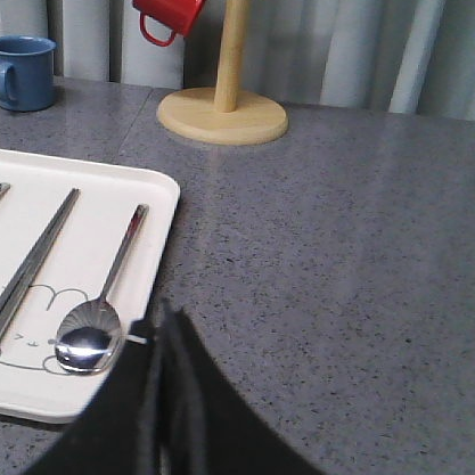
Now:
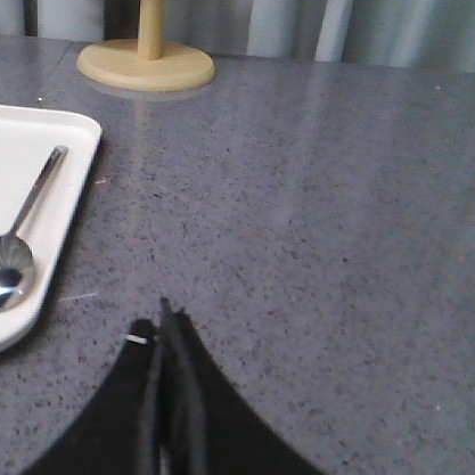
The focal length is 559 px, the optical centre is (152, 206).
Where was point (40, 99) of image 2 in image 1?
[123, 152]
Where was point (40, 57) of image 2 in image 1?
[123, 106]
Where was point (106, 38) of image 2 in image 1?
[184, 85]
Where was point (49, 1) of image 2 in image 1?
[133, 49]
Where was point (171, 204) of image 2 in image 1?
[242, 270]
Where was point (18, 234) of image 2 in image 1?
[107, 298]
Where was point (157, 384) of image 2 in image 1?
on the gripper
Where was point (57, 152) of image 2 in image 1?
[140, 211]
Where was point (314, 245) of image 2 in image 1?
[379, 323]
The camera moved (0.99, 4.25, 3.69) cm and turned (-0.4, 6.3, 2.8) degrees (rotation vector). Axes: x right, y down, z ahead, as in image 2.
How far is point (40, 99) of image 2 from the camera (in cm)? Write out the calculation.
Match in image 1: (123, 152)
Lens distortion: small
With the camera's turn undone = (123, 152) rotated by (0.4, -6.3, -2.8) degrees = (58, 150)
Parallax in y = 150 - 99 = 51 px
Pixels from centre = 150 - 206 = -56 px
Depth = (focal length * move down - pixels from centre * move ahead) / parallax = (559 * 4.25 - (-56) * 3.69) / 51 = (2375.75 - (-206.64)) / 51 = 2582.39 / 51 = 50.6 cm
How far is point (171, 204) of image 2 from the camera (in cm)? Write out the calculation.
Match in image 1: (242, 270)
Lens distortion: small
With the camera's turn undone = (242, 270) rotated by (0.4, -6.3, -2.8) degrees = (183, 262)
Parallax in y = 262 - 204 = 58 px
Pixels from centre = 262 - 206 = 56 px
Depth = (focal length * move down - pixels from centre * move ahead) / parallax = (559 * 4.25 - 56 * 3.69) / 58 = (2375.75 - 206.64) / 58 = 2169.11 / 58 = 37.4 cm
